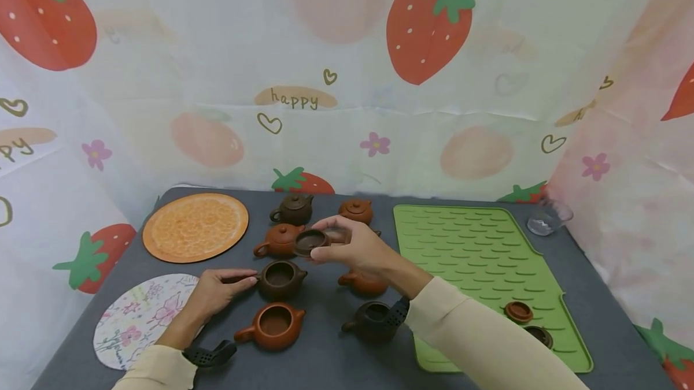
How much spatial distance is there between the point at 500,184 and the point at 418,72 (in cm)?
39.9

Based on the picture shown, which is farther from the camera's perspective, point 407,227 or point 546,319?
point 407,227

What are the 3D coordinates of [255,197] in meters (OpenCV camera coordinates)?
(-0.237, 0.006, 0.768)

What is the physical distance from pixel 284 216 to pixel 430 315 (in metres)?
0.41

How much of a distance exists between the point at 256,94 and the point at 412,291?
0.48 meters

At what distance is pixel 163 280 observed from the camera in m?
0.57

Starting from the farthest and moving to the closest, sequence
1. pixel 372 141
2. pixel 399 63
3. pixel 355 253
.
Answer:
pixel 372 141, pixel 399 63, pixel 355 253

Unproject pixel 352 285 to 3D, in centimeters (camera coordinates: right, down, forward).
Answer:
(1.0, 19.0, 56.0)

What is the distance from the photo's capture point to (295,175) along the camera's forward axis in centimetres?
74.5

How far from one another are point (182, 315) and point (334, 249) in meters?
0.27

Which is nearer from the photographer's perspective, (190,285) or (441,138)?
(190,285)

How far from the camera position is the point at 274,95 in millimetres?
575

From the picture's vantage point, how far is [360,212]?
674mm

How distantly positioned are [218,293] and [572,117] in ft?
2.45

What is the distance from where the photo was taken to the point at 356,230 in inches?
16.50

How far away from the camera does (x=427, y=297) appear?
35.5 centimetres

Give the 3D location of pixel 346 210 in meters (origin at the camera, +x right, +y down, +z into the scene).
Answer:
(-0.002, 0.039, 0.670)

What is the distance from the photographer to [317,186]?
0.77 m

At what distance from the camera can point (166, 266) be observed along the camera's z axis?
0.59m

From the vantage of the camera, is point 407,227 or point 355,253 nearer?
point 355,253

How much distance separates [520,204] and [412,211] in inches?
11.73

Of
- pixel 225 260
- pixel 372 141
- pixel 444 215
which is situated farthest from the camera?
pixel 444 215

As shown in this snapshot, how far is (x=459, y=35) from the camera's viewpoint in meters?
0.50
